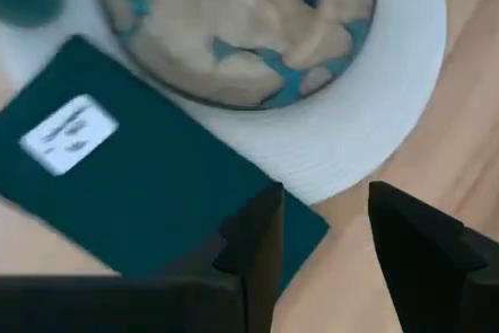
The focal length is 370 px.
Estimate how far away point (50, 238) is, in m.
0.258
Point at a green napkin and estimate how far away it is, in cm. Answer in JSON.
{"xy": [129, 198], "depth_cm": 26.2}
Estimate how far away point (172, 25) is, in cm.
27.8
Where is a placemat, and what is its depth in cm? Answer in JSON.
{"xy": [404, 96], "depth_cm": 31.9}
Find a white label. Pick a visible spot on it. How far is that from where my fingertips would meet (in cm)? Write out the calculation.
Where the fingertips would meet: at (328, 197), depth ~ 11.0 cm
White label: at (68, 134), depth ~ 25.9 cm
Forward = object depth - fingertip depth = 25.9 - 11.0 = 14.9 cm
Right of the fingertips ~ -17.2 cm
Down from the fingertips ~ -1.8 cm
Distance = sqrt(forward**2 + right**2 + down**2) = sqrt(14.9**2 + (-17.2)**2 + (-1.8)**2) = 22.8 cm
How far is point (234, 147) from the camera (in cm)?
28.6
